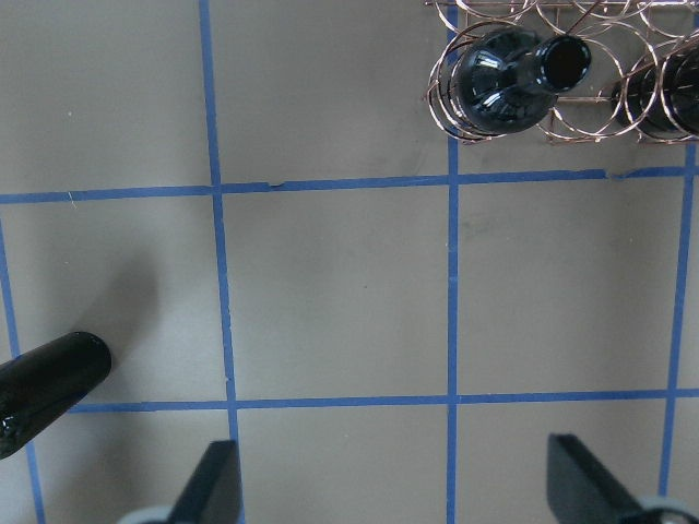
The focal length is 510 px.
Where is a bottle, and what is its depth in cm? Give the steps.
Location: (45, 381)
Edges: (17, 357), (62, 412)
Size in pixels = sqrt((62 - 17)**2 + (412 - 357)**2) = 71 px
Real size ~ 6.5 cm
Depth = focal length * real size / size in pixels = 510 * 6.5 / 71 = 46.7 cm
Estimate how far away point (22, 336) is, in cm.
56.7
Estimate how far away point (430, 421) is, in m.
0.57
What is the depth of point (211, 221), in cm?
53.7
